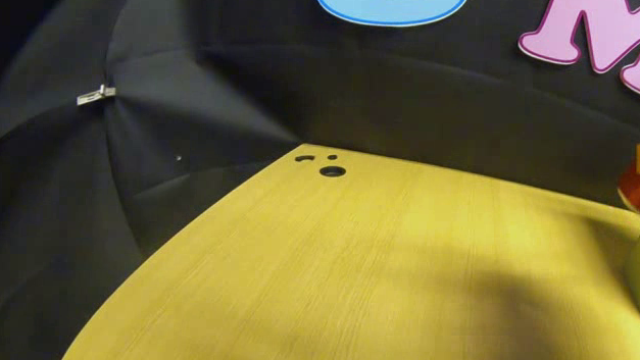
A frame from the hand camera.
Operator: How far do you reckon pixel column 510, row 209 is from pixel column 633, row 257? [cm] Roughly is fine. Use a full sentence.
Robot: Between pixel column 510, row 209 and pixel column 633, row 257, the distance is 26 cm.
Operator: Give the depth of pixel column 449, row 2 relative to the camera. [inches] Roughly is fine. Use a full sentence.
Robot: The depth of pixel column 449, row 2 is 19 in.
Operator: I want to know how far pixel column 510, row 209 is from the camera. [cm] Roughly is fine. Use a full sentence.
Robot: Seen from the camera, pixel column 510, row 209 lies at a depth of 54 cm.
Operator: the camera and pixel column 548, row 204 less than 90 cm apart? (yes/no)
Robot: Yes
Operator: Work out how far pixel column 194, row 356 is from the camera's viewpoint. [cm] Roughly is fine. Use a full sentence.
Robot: Seen from the camera, pixel column 194, row 356 lies at a depth of 28 cm.
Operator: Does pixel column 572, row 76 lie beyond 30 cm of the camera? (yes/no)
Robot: Yes
